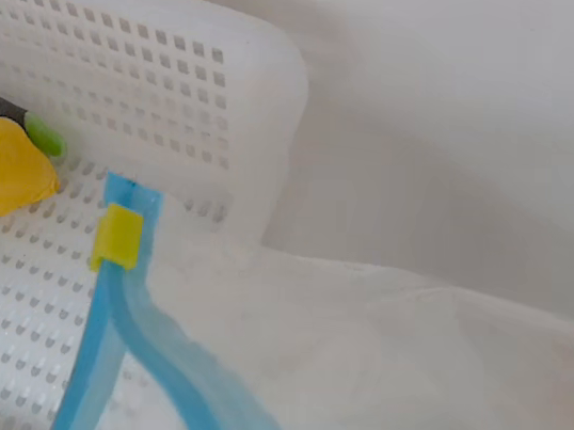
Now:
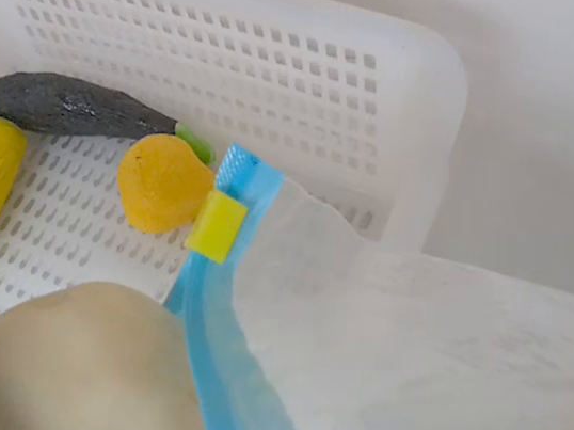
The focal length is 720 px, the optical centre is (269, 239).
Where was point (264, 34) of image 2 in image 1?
[113, 25]
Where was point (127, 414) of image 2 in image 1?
moved
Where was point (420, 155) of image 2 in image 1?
[261, 147]
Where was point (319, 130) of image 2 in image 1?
[172, 124]
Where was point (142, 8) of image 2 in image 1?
out of view
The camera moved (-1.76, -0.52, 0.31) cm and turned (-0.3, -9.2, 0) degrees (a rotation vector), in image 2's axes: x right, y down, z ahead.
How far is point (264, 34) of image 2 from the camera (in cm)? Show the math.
Same point in image 1: (113, 25)
Lens distortion: small, but non-square pixels can throw off triangulation
Estimated depth ≈ 37.2 cm
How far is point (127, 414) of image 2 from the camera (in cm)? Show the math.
Same point in image 1: it moved, so can't triangulate
Estimated depth ≈ 13.4 cm
